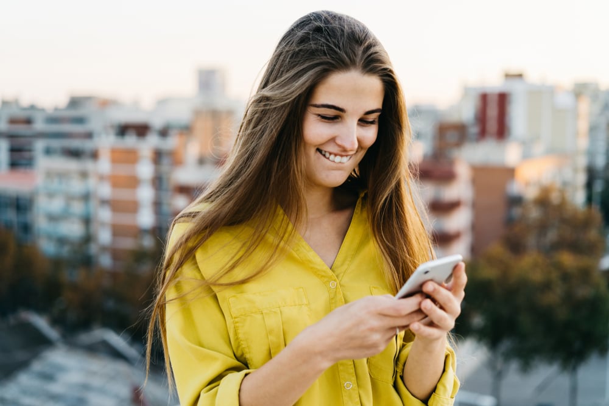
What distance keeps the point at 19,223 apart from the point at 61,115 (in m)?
8.83

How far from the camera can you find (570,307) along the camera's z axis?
1634 centimetres

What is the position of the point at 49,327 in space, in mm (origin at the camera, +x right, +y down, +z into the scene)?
(-10884, 5305, 29375)

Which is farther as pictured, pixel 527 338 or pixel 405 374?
pixel 527 338

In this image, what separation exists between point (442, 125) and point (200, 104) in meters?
12.7

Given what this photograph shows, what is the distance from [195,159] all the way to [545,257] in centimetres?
1482

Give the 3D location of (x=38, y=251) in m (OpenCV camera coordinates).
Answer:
(-11.20, 2.03, 28.98)

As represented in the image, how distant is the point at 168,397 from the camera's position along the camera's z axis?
6.09 ft

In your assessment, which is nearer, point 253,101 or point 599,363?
point 253,101

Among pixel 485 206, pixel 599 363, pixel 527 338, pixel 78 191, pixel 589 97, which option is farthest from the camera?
pixel 589 97

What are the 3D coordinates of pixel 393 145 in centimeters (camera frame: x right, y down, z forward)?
(20, -13, 154)

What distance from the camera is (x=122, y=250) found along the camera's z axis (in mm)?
30625

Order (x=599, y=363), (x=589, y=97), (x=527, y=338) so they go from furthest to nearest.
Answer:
(x=589, y=97)
(x=599, y=363)
(x=527, y=338)

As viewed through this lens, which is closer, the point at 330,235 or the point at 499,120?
the point at 330,235

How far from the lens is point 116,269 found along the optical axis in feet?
99.8

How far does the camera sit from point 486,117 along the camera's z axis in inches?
1366

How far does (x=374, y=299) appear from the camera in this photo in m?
1.17

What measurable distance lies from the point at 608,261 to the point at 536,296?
14.6 ft

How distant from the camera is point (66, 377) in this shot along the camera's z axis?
2527 cm

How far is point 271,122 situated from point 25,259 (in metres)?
29.7

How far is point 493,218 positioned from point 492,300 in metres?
9.23

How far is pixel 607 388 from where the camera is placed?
764 inches

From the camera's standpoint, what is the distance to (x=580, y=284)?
16844 mm
